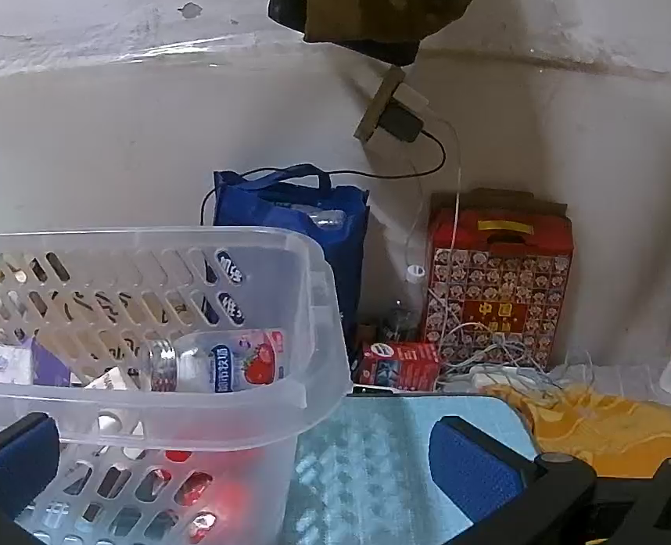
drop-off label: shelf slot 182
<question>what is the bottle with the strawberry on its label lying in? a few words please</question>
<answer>a clear plastic basket</answer>
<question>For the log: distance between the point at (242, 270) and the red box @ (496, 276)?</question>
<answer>73.1 cm</answer>
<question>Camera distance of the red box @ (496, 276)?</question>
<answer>99.7 cm</answer>
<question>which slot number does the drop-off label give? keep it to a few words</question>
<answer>shelf slot 182</answer>
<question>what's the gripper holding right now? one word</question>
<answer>nothing</answer>
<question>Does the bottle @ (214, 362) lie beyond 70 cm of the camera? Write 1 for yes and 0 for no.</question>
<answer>0</answer>
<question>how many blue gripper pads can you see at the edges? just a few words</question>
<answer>two blue pads</answer>
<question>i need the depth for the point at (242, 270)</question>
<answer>35.0 cm</answer>
